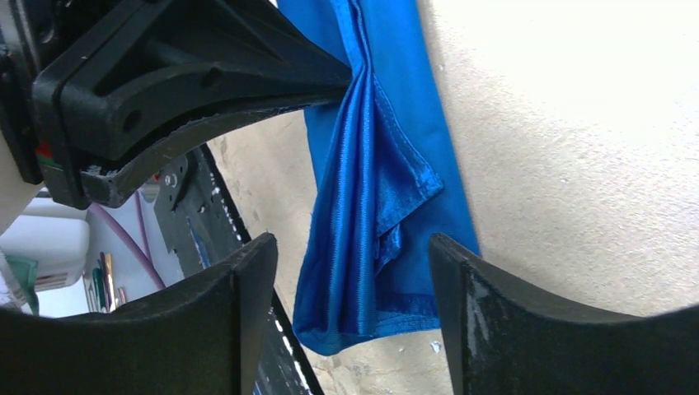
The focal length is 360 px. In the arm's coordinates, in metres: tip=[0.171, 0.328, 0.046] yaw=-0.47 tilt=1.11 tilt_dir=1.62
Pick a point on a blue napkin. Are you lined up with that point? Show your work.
Blue napkin: pixel (391, 199)
Where the gripper would land if lowered vertically: (363, 238)
Error right in the image ≈ 0.005 m
Error up in the image ≈ 0.017 m
Image right, in the arm's axes = (cos(yaw), sin(yaw)) = (cos(-0.47), sin(-0.47)) = (0.892, -0.453)
Image up, in the arm's axes = (-sin(yaw), cos(yaw)) = (0.453, 0.892)
Move = error right × image right + error up × image up = 0.005 × (0.892, -0.453) + 0.017 × (0.453, 0.892) = (0.012, 0.013) m
New position = tip + move = (0.171, 0.328) + (0.012, 0.013) = (0.183, 0.341) m
Length of the move = √(0.012² + 0.013²) = 0.018 m
Lined up (within 0.02 m)? 0.018 < 0.02, so yes
